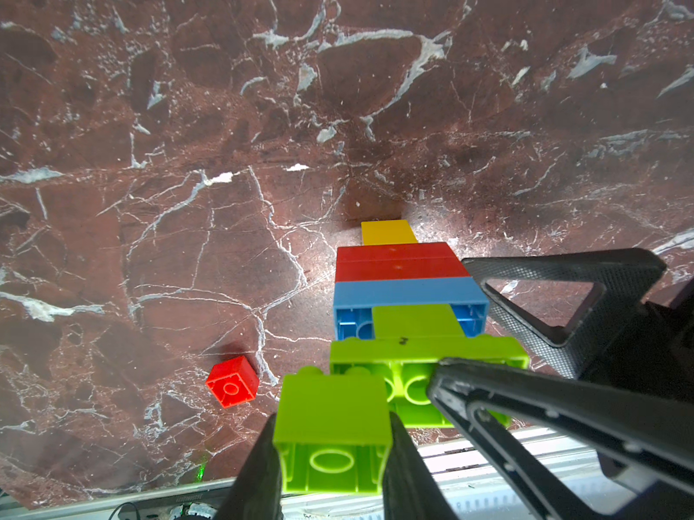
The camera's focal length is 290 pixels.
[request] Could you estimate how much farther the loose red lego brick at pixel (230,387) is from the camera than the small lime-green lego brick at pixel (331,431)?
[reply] 174 millimeters, approximately.
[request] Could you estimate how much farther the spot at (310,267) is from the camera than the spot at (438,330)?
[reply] 117 millimeters, approximately.
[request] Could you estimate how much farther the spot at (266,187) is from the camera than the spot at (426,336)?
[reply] 92 millimeters, approximately.
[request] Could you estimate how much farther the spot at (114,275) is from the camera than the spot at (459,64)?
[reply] 49 millimeters, approximately.
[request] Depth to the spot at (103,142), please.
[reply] Roughly 183 millimeters from the viewpoint.
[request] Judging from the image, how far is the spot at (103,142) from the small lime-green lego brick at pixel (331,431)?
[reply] Looks like 220 millimeters.
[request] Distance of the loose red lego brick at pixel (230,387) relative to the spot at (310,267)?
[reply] They're about 126 millimeters apart.
